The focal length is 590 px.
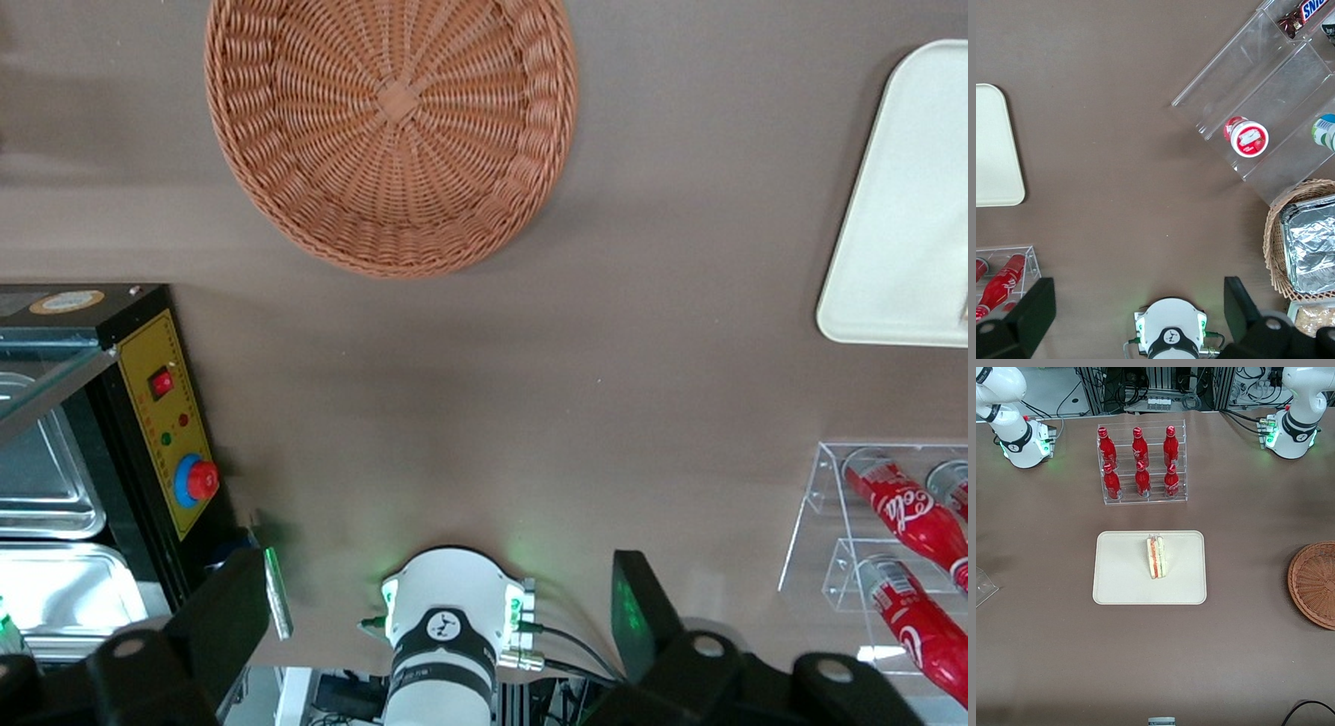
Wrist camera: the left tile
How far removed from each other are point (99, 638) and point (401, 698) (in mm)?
399

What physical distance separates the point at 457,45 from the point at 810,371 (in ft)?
1.552

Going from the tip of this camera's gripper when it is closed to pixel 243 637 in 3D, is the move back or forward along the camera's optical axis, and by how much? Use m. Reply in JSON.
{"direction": "back", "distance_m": 0.029}

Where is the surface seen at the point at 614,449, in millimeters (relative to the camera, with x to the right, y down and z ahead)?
(145, 90, 673)

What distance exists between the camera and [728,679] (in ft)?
0.316

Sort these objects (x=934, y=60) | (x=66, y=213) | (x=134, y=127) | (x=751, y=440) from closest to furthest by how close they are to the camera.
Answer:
1. (x=934, y=60)
2. (x=134, y=127)
3. (x=66, y=213)
4. (x=751, y=440)

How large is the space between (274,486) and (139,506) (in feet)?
0.536

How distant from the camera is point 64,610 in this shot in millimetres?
683

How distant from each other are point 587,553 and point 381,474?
28.1 cm

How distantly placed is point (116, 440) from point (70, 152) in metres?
0.272

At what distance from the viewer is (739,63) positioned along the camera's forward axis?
0.487 meters

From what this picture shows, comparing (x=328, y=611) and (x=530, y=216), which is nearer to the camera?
(x=530, y=216)

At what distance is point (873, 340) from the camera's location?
0.592 meters

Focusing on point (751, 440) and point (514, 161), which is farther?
point (751, 440)

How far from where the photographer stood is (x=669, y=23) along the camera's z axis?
0.476 m

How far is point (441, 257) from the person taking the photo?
52.7cm

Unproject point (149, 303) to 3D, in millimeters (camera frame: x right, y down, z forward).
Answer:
(-330, -66, 568)

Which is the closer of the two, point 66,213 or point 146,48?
point 146,48

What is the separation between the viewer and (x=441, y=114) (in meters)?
0.504

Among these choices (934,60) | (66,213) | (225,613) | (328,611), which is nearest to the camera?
(225,613)

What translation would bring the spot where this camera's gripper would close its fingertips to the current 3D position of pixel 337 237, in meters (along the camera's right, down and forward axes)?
(-0.124, -0.173, 0.368)

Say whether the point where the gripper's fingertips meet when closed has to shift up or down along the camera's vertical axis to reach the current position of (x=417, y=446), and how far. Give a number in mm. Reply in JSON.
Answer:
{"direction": "down", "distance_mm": 36}

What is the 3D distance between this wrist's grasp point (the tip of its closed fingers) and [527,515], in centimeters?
57.6

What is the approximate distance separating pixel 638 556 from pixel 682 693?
0.049 m

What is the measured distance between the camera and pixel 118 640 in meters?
0.107

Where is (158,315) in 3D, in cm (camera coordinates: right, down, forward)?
(-32.9, -5.6, 58.1)

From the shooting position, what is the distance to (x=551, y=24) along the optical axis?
17.20 inches
